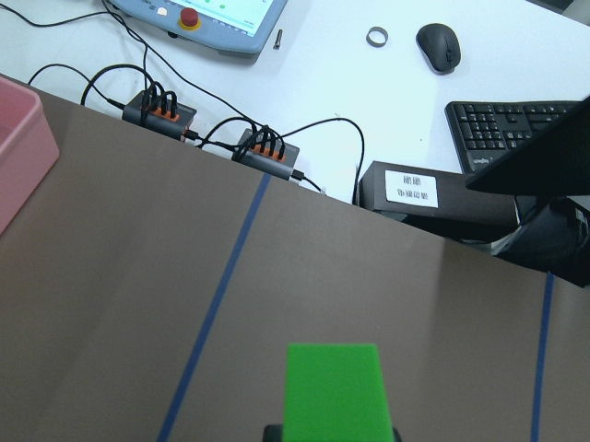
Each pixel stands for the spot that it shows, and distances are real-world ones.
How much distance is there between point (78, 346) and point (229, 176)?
25.6cm

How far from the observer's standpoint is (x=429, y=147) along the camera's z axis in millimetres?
755

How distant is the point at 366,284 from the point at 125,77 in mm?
512

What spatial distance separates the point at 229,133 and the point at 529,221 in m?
0.50

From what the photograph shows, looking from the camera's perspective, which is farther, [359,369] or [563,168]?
[563,168]

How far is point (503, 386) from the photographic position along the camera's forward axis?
51.0 cm

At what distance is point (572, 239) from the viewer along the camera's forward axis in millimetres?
671

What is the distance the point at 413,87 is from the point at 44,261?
668mm

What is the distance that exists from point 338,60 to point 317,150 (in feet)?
0.67

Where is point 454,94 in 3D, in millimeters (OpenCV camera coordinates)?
(301, -240, 814)

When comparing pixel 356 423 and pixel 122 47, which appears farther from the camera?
pixel 122 47

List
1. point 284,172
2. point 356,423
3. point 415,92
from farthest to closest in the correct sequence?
point 415,92
point 284,172
point 356,423

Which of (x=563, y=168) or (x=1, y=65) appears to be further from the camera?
(x=1, y=65)

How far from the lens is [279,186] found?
55.5 cm

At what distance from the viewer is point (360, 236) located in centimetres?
54.9

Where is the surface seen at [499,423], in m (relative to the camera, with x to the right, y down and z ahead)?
(0.235, 0.236, 0.493)

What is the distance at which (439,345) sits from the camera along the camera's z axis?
1.686ft

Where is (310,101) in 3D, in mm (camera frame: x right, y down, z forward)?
(25, -207, 746)

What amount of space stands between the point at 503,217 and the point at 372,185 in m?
0.20

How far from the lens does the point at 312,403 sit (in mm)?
138

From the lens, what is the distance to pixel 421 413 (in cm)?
48.1

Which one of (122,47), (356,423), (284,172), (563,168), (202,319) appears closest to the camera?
(356,423)

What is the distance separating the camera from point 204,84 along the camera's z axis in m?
0.72
